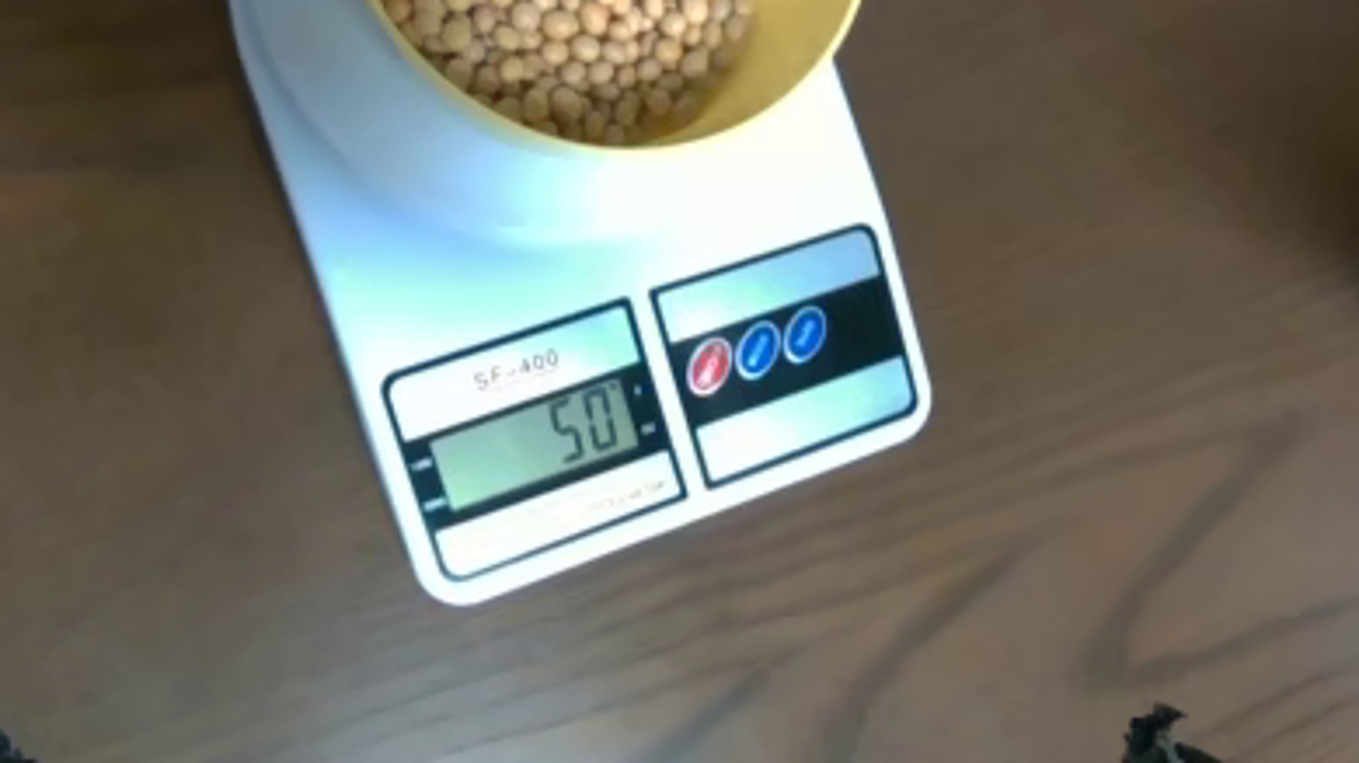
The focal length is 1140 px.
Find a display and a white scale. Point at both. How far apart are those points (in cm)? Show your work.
Display: at (569, 430), depth ≈ 29.2 cm
White scale: at (625, 325), depth ≈ 29.4 cm
Offset in the image plane ≈ 3.1 cm
Depth offset = 29.4 - 29.2 = 0.2 cm
Distance = √(offset in the image plane² + depth offset²) = √(3.1² + 0.2²) = 3.1 cm
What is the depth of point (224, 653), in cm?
28.6
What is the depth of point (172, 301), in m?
0.289
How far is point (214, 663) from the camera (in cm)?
28.6
